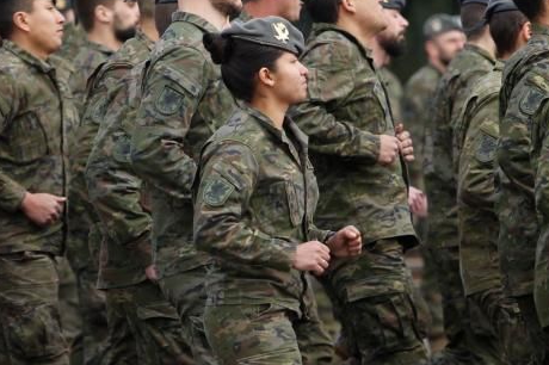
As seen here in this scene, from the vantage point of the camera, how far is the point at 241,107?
1654cm

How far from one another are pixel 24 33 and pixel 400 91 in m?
13.1

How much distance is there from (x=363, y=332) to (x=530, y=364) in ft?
2.47

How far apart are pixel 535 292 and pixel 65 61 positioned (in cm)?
760

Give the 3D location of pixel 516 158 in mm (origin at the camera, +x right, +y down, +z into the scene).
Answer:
(848, -86, 18365)

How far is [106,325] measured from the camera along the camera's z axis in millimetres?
21398

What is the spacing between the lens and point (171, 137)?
17379 mm

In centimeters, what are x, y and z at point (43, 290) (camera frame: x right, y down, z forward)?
(-91, 43, 2059)

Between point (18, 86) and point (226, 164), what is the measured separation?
4.58 m

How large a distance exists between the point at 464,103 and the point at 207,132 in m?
3.36

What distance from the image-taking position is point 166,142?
17.3m

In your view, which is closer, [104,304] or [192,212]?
[192,212]

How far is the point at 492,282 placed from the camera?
66.9 ft

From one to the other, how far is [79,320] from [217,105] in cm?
557

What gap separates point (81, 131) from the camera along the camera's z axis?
2096 cm

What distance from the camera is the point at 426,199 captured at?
22472 mm

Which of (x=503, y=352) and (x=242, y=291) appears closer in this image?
(x=242, y=291)

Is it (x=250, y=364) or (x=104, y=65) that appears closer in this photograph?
(x=250, y=364)

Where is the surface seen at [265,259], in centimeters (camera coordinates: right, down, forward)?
(-3, 24, 1603)

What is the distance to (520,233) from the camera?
1850 cm

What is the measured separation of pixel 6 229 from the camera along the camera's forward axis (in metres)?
20.6
